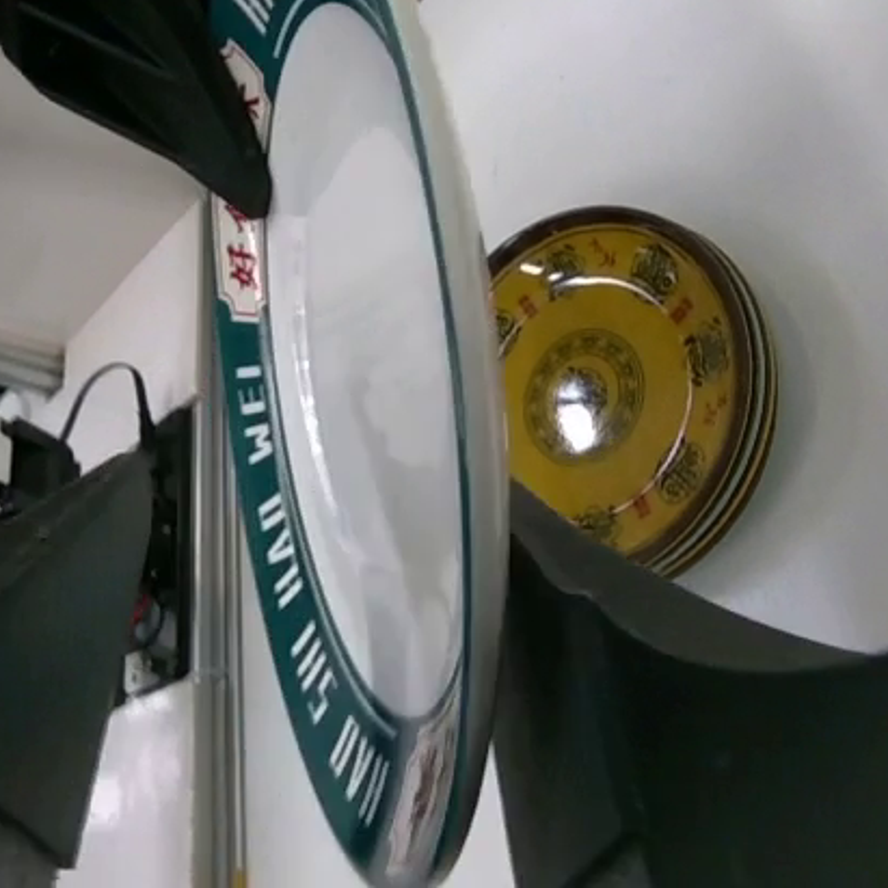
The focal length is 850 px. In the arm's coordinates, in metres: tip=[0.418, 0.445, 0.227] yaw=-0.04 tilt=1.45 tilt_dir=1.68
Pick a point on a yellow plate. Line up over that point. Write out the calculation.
Yellow plate: pixel (625, 342)
Where the gripper would land: (808, 631)
Offset right in the picture ≈ -0.031 m
Offset up in the picture ≈ 0.110 m
Picture right, in the arm's axes = (cos(yaw), sin(yaw)) = (cos(-0.04), sin(-0.04)) = (0.999, -0.040)
Picture up, in the arm's axes = (-sin(yaw), cos(yaw)) = (0.040, 0.999)
Move = offset right × picture right + offset up × picture up = -0.031 × (0.999, -0.040) + 0.110 × (0.040, 0.999) = (-0.027, 0.111) m
Goal = tip + move = (0.418, 0.445) + (-0.027, 0.111) = (0.391, 0.556) m
Distance to move = √((-0.027)² + 0.111²) = 0.114 m
Lined up before the move (within 0.02 m)? 0.114 ≥ 0.02, so no
